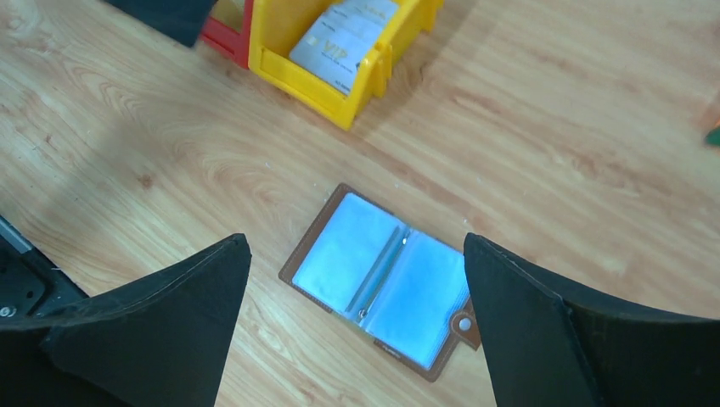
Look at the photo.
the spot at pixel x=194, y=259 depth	11.4 cm
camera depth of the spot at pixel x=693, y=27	34.7 cm
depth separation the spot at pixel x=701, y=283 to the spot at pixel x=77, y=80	11.1 cm
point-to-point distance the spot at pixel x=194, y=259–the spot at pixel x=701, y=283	37.9 cm
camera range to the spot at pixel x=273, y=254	33.4 cm
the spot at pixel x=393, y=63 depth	35.4 cm
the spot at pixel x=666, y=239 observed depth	30.3 cm
